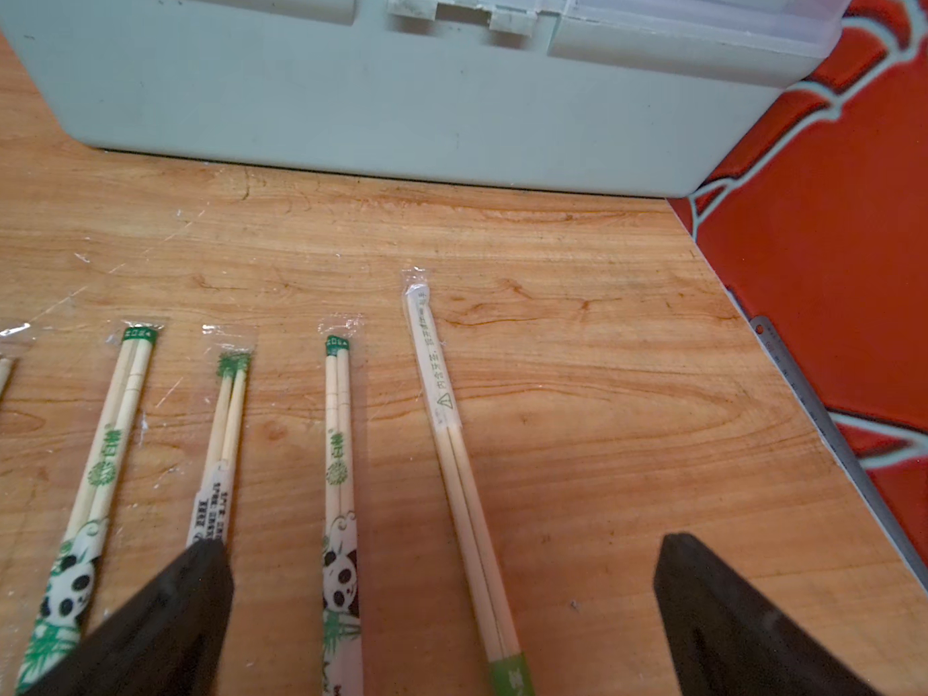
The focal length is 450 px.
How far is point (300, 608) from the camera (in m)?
0.146
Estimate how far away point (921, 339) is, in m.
0.242
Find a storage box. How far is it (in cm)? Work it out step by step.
Position in the image: (513, 48)
Opposite edges: (16, 52), (828, 52)
Apparent size = 828 - 16 = 812 px
Actual size: about 39.9 cm
Distance = focal length * actual size / apparent size = 450 * 39.9 / 812 = 22.1 cm
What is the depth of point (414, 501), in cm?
17.2
